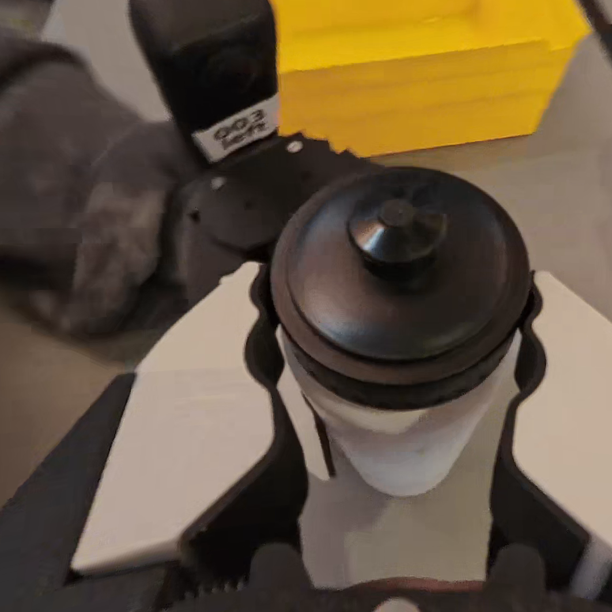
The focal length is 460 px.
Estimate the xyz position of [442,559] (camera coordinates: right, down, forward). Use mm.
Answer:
(81, 147, 257)

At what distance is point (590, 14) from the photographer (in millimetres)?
455

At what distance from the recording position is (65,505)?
73 mm

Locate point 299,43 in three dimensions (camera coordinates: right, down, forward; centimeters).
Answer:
(0.0, -27.4, 49.8)

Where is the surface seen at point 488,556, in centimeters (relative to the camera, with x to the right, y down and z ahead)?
(10.8, 14.6, 25.2)

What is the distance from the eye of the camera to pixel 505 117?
367 millimetres

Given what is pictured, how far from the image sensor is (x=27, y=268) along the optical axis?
1.231 feet

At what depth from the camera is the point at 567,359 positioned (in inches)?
3.26

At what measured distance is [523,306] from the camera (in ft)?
0.335

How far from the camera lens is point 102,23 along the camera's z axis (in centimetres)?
56.0

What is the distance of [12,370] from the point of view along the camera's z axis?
0.371 meters

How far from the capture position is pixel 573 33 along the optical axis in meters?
0.307

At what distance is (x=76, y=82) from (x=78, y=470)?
389 mm
